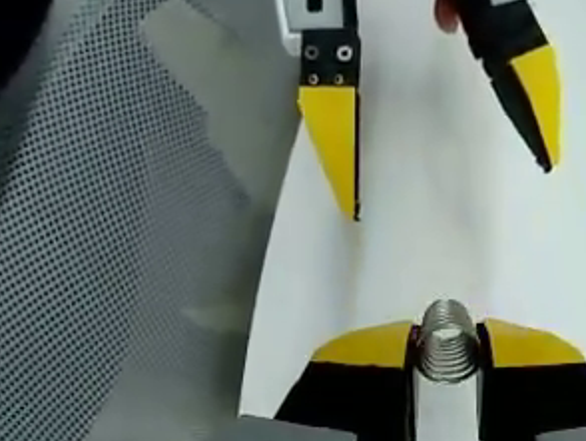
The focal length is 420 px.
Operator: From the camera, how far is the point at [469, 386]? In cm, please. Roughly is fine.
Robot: 22 centimeters.
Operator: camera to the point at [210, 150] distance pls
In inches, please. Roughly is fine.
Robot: 11 inches.
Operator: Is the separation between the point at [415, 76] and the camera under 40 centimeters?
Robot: Yes.
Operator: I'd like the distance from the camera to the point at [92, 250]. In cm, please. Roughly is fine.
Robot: 23 centimeters.
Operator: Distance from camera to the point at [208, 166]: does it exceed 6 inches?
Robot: Yes.
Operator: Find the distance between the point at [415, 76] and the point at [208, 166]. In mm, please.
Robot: 164 millimeters.
